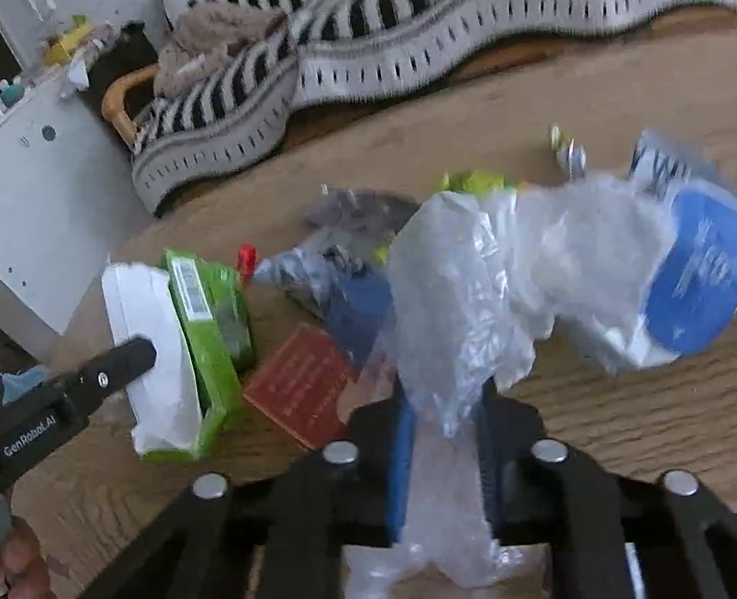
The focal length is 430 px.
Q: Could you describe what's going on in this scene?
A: A black gripper is holding a crumpled clear plastic bag over a wooden surface scattered with packaging and wrappers. Another black gripper arm, with a hand near it, reaches in from the left. Behind the surface are a black and white patterned cloth and a white cabinet with clutter on top.
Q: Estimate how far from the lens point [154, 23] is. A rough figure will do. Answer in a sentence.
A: From the lens, point [154, 23] is about 130 cm away.
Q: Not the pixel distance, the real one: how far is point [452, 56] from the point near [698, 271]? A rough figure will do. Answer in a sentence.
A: The actual distance between point [452, 56] and the point near [698, 271] is close to 75 cm.
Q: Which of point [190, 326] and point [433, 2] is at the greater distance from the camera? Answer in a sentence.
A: Of point [190, 326] and point [433, 2], the one farther from the camera is point [433, 2].
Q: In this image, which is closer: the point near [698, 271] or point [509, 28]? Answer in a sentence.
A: Depth-wise, of the point near [698, 271] and point [509, 28], the nearer is the point near [698, 271].
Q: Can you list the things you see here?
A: There is a clear plastic bag, black gripper parts, a green and white box, a flat red item, a round blue item, assorted crumpled wrappers, a wooden tabletop, a patterned black and white cloth, a white cabinet and part of a hand.
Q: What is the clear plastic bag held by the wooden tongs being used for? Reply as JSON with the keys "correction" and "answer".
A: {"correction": "The bag is held by black gripper jaws, not wooden tongs.", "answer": "Its use can't be told from the photo; it is just being held above the table."}
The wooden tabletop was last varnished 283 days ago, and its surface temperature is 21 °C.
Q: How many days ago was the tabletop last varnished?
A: 283 days ago
